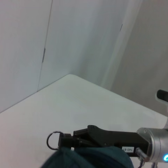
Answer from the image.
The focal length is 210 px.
Is the spot at pixel (82, 106) at less than 52 cm from the camera?
Options: No | Yes
Answer:
No
i need the depth for the spot at pixel (165, 71)
Options: 69.9 cm | 138.2 cm
Answer:
138.2 cm
dist the spot at pixel (82, 106) to the spot at pixel (165, 71)?
Options: 89.2 cm | 41.2 cm | 193.3 cm | 418.9 cm
Answer:
89.2 cm
How much distance lies between the spot at pixel (116, 18) and the spot at pixel (29, 63), point to point?
Options: 60.0 cm | 226.8 cm | 116.6 cm | 440.9 cm
Answer:
60.0 cm
Distance to the spot at pixel (164, 28) exceeds distance to the spot at pixel (116, 18) by how much?
Options: 21.1 cm | 14.8 cm | 29.9 cm | 42.5 cm
Answer:
29.9 cm
Camera distance of the spot at pixel (76, 77)?
Options: 442.8 cm | 254.0 cm | 83.6 cm | 145.7 cm
Answer:
83.6 cm
How far is the spot at pixel (153, 10) away from the spot at pixel (164, 28)?
Options: 27.8 cm | 12.7 cm
Answer:
12.7 cm
